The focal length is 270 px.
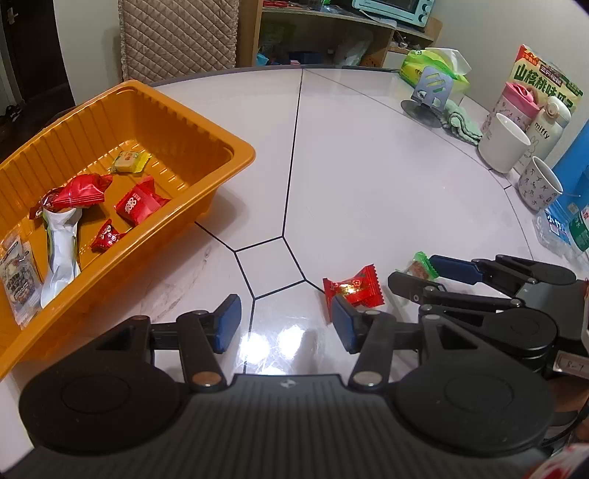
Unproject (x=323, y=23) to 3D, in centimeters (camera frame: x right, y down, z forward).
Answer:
(18.0, -105.9, 108.6)

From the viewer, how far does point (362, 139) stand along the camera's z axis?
0.35 m

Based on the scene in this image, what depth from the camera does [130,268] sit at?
186mm

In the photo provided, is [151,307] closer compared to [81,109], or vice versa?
[151,307]

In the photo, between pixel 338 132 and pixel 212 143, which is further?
pixel 338 132

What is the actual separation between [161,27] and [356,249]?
3.188 ft

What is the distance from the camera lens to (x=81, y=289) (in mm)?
120

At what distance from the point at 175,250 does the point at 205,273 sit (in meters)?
0.04

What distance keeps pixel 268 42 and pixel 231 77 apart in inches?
35.13

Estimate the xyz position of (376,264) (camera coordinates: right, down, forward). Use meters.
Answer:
(0.081, 0.029, 0.240)

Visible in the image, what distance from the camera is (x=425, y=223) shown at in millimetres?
280

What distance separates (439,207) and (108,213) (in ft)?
1.21

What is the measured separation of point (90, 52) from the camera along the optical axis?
2.441ft

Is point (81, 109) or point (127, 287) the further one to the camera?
point (81, 109)

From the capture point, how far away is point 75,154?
0.23 m

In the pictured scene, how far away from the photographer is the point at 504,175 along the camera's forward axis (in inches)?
15.23

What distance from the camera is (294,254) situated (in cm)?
23.4

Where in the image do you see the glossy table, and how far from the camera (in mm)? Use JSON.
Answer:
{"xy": [367, 165], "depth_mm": 319}
